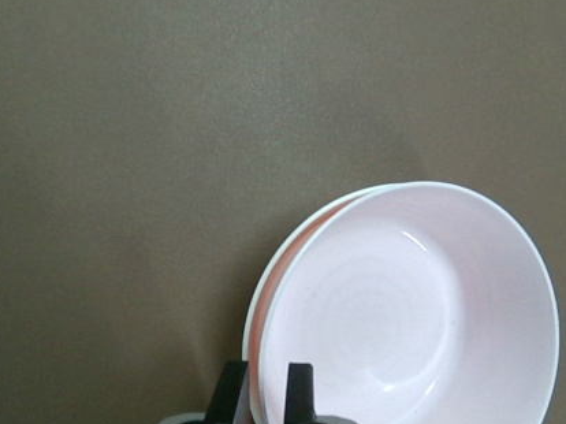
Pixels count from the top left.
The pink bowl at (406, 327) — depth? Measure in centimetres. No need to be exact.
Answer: That's 22 centimeters.
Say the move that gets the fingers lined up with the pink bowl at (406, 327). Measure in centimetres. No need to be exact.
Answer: Correction is 6 centimeters to the right and 0 centimeters up.
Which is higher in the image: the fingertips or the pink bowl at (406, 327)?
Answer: In the image, the pink bowl at (406, 327) appears higher than the fingertips.
